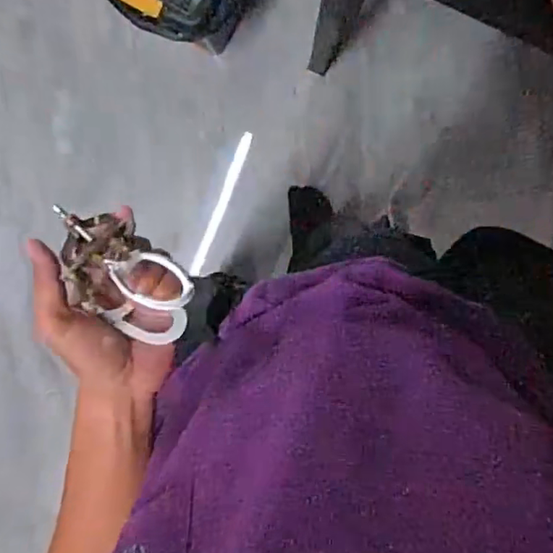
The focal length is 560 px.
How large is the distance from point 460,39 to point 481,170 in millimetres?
294

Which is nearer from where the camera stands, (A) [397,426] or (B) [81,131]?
(A) [397,426]

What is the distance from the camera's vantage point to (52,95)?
132.4cm

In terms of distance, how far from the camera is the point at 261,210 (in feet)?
4.350

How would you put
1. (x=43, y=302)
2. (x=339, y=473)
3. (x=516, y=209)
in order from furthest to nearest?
(x=516, y=209) → (x=43, y=302) → (x=339, y=473)

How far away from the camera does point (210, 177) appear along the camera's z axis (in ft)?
4.461

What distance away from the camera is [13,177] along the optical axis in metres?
1.369

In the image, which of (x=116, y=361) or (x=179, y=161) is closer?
(x=116, y=361)

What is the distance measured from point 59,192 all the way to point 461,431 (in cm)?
125.2

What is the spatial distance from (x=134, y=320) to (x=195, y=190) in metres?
0.971

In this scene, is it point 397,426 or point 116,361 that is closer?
point 397,426

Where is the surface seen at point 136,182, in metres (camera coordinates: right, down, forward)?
(-0.341, -0.233, 1.378)

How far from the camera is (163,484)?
0.349 meters

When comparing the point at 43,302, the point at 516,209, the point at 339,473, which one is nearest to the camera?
the point at 339,473

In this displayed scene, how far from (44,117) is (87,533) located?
1.164 m

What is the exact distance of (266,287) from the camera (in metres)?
0.558

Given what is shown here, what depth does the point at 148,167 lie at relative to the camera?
1.375 metres

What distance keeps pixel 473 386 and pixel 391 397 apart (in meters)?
0.055

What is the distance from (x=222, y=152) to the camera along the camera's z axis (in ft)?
4.390

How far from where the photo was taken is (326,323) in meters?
0.432

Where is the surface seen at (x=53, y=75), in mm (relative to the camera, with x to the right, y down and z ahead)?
(-519, -474, 1315)

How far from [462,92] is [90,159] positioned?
89.4cm

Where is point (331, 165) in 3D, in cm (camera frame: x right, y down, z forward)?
(13.1, -26.4, 130.3)
